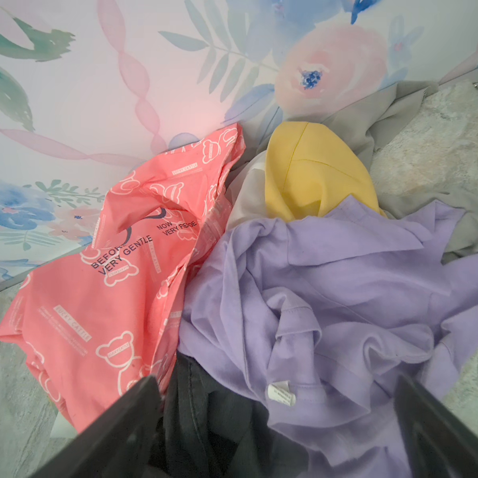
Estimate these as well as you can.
Which direction should the gripper move sideways to line up with the plain mustard-yellow fabric cloth seen at (314, 170)?
Answer:
Right
Does the distance from the fingertips to the coral-pink printed garment seen at (91, 319), in a straight line, come to more than 0.4 m?
Answer:
Nope
The coral-pink printed garment seen at (91, 319) doesn't move. Which direction in the frame, up or down, does the plain mustard-yellow fabric cloth seen at (314, 170) have to travel to reach it?
Answer:
Down
Suppose the gripper extends 0.47 m forward. Do the fingertips end up beyond the point level with the plain mustard-yellow fabric cloth seen at (314, 170)?
Answer:
Yep
